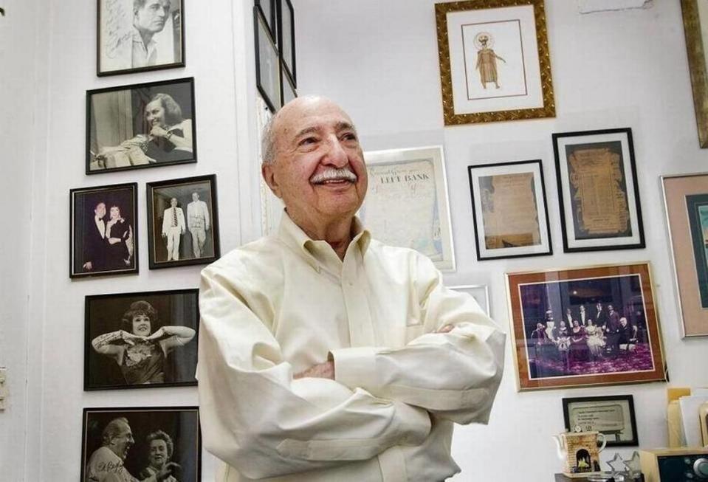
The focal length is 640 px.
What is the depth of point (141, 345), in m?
1.701
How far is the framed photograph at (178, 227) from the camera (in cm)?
173.3
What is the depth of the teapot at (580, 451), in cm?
223.2
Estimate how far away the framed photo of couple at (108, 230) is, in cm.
177.0
